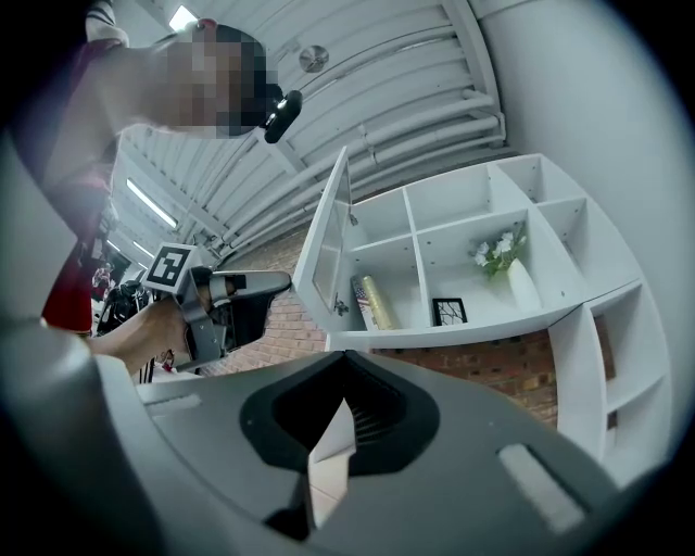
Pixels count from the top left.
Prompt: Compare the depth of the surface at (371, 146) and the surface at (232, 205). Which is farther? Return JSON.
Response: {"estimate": "surface at (232, 205)"}

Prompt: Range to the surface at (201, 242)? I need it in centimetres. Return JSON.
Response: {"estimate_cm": 247.7}

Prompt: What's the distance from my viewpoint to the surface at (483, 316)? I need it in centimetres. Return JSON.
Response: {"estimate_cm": 47.0}

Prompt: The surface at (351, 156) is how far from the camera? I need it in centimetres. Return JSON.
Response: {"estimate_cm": 118.2}

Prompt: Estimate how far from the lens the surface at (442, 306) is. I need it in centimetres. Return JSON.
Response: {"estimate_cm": 54.1}

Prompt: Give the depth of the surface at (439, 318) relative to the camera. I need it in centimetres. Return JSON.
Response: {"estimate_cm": 51.8}

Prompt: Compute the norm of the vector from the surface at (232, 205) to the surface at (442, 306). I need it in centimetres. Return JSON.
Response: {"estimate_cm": 280.4}

